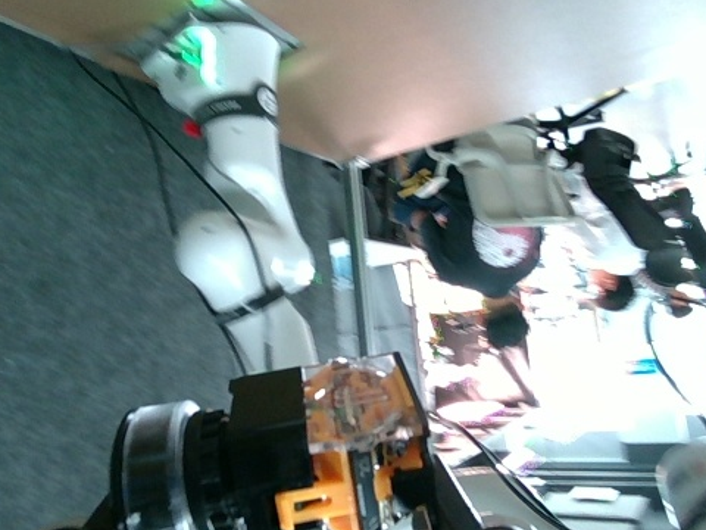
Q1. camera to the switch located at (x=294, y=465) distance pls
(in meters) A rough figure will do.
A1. 0.12m

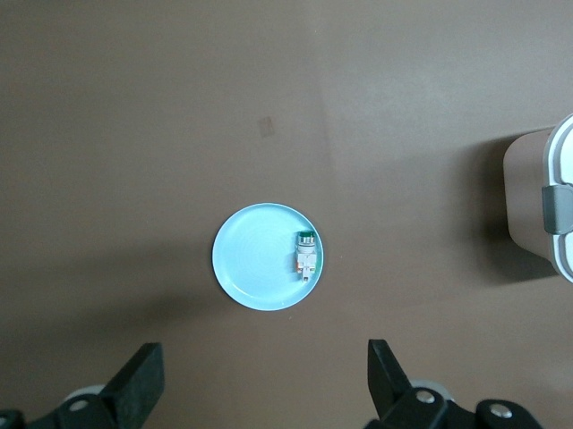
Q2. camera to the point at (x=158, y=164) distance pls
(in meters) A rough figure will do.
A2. 0.57m

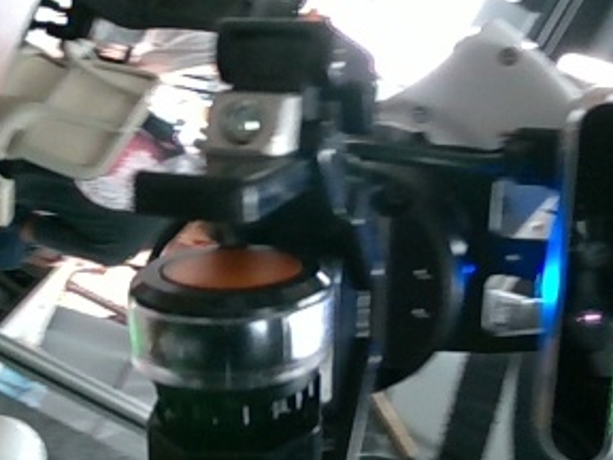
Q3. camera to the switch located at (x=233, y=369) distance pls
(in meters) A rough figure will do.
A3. 0.14m

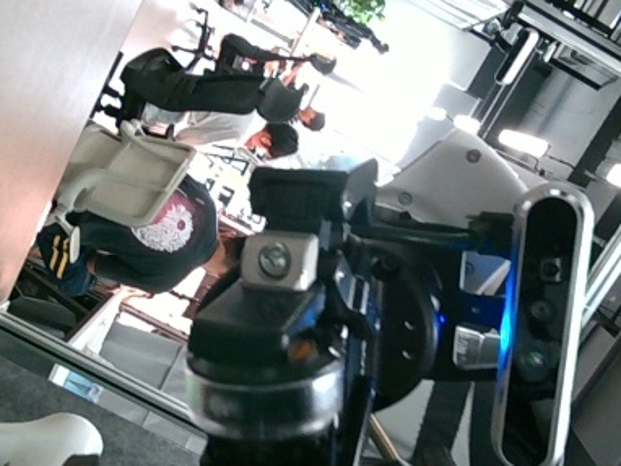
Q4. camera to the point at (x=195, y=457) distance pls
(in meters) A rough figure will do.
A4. 1.57m

